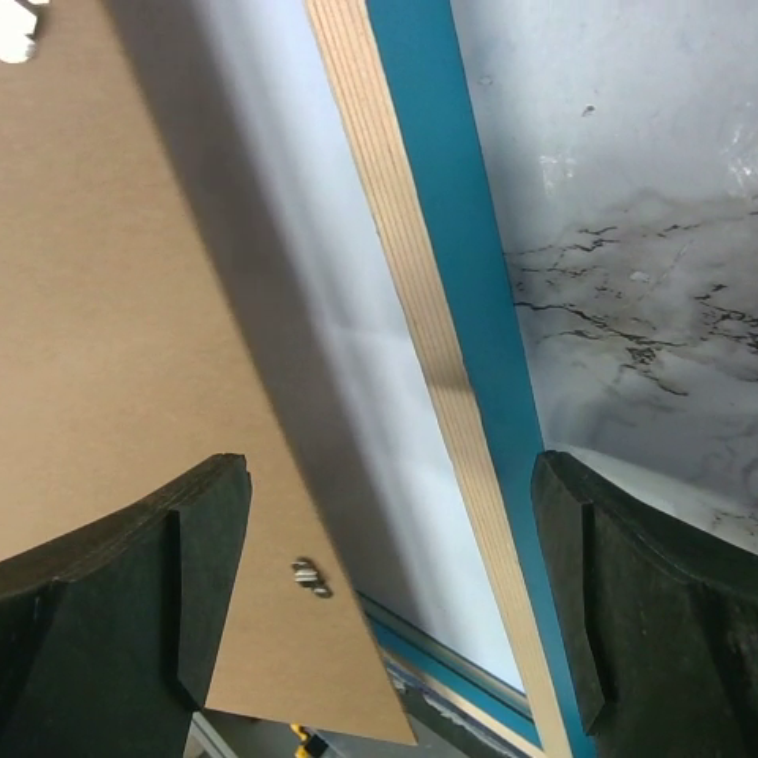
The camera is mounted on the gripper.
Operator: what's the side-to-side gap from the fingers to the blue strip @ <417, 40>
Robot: Right by 0.7 cm.
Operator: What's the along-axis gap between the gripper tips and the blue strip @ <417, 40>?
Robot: Around 3.3 cm.
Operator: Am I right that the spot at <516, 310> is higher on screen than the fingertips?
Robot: Yes.
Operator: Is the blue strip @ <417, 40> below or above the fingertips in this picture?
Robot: Above.
